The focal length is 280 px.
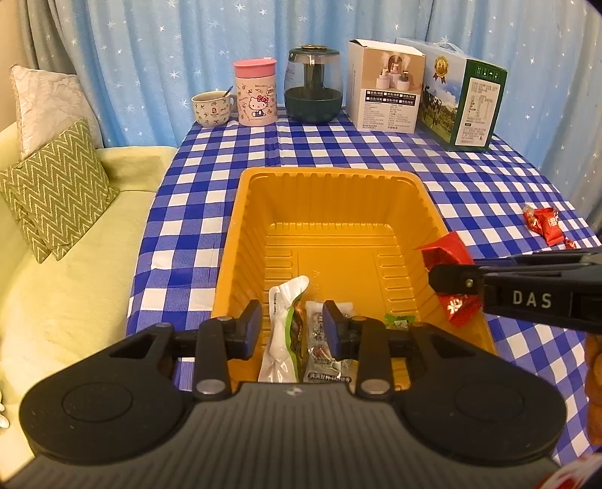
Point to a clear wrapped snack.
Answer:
(324, 357)

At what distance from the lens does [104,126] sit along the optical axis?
944mm

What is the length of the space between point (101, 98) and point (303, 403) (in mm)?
1284

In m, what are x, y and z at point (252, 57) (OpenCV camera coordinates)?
(-0.125, -0.553, 0.727)

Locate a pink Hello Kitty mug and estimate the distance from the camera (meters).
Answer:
(256,94), 0.521 meters

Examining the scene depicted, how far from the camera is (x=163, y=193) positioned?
397mm

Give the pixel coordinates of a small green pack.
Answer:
(400, 322)

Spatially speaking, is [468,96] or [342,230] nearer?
[342,230]

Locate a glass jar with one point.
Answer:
(313,88)

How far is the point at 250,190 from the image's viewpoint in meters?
0.31

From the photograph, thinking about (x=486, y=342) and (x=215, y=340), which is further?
(x=486, y=342)

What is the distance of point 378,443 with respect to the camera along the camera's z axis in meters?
0.04

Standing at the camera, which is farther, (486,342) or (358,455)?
(486,342)

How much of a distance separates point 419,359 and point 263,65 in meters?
0.57

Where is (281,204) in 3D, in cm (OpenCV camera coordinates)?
(-1.4, -4.0, 33.8)

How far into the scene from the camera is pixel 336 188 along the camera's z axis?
0.33m

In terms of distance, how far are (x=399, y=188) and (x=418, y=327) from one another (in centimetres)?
26.7

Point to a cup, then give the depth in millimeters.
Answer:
(213,107), 531 millimeters

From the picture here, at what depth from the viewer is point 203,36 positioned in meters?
0.69

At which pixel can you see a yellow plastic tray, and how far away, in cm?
(241, 226), 25.7 cm

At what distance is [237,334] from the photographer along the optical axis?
95 millimetres

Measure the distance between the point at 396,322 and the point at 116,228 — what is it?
0.93 meters

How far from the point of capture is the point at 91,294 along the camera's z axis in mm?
651
